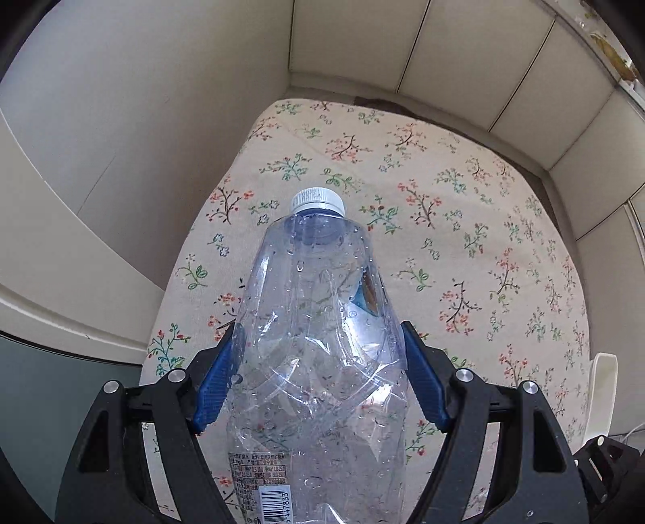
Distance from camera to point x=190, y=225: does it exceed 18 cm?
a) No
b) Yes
b) Yes
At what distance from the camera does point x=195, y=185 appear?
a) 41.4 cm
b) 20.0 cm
a) 41.4 cm
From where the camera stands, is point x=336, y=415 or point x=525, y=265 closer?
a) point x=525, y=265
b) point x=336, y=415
b) point x=336, y=415
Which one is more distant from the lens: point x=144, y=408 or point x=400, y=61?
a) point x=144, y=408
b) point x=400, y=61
b) point x=400, y=61
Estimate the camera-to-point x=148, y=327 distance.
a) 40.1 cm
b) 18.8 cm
b) 18.8 cm
